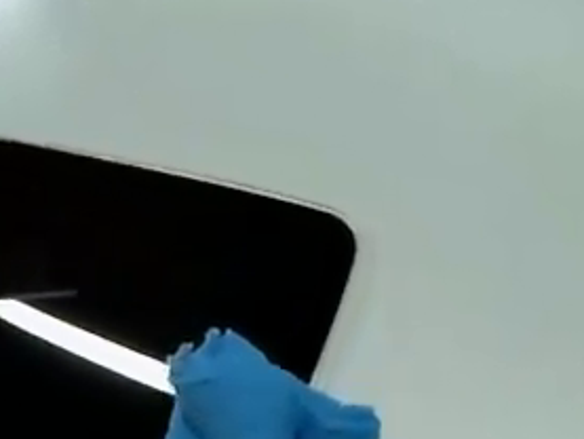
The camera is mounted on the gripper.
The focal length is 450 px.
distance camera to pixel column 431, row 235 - 17.9 cm
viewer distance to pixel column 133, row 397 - 13.4 cm
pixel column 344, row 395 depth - 14.0 cm
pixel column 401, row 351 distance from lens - 14.9 cm
